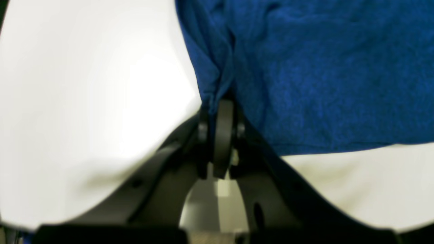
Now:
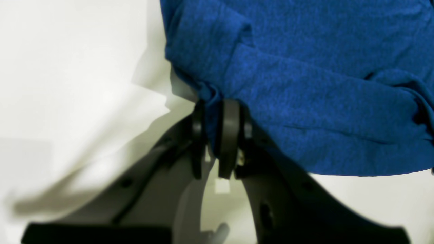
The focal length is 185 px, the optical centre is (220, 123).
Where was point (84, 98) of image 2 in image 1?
out of view
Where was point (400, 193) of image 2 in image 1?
out of view
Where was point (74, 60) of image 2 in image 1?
out of view
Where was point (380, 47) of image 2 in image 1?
out of view
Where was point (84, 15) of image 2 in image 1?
out of view
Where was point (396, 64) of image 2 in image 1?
out of view
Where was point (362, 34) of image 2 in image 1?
out of view
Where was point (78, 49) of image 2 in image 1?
out of view
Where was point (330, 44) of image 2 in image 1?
out of view
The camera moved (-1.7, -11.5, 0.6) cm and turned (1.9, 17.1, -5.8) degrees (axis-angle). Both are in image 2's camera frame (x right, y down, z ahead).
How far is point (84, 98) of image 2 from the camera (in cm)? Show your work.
In image 1: out of view, so can't triangulate
Depth by eye: about 10.1 cm
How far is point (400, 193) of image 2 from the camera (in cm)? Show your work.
In image 1: out of view, so can't triangulate
Depth by eye: about 21.6 cm
